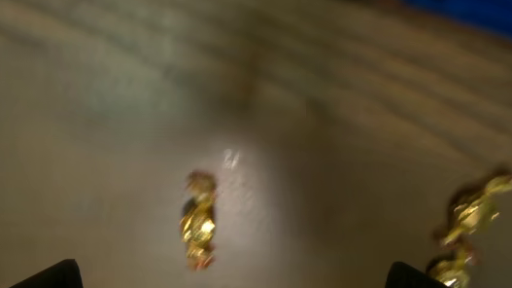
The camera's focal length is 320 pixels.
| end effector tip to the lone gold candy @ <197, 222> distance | 4.1 inches. |
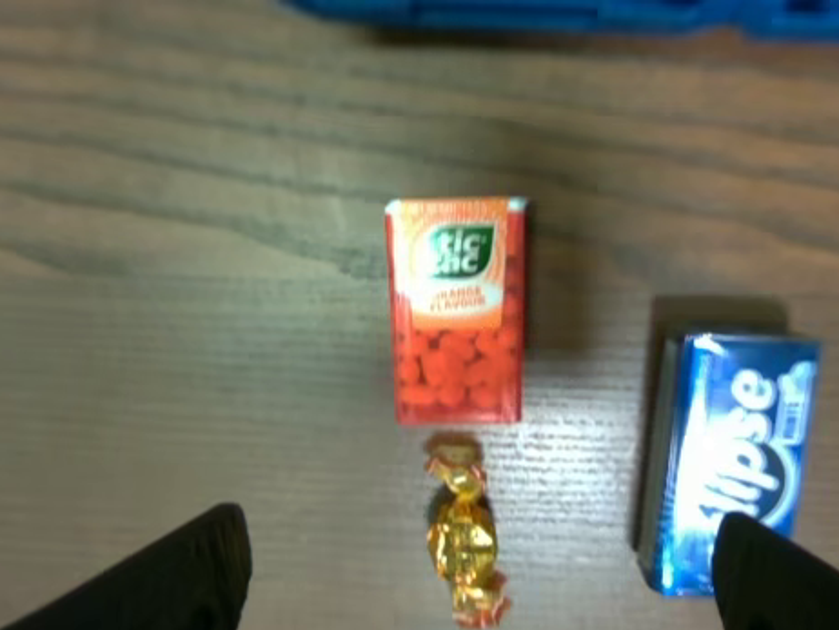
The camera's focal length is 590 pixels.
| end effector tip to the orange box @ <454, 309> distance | 3.0 inches. |
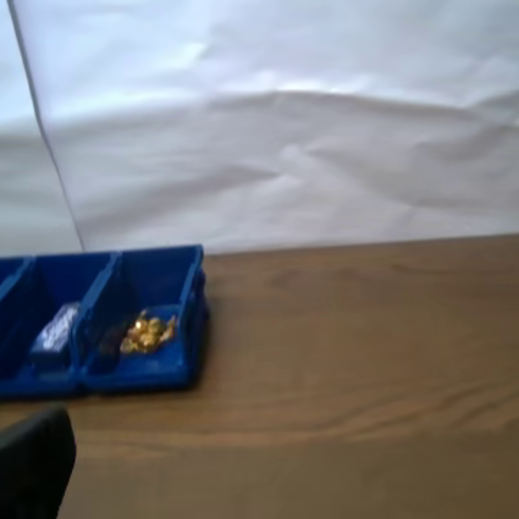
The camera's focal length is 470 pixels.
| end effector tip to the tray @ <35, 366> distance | 17.7 inches. |
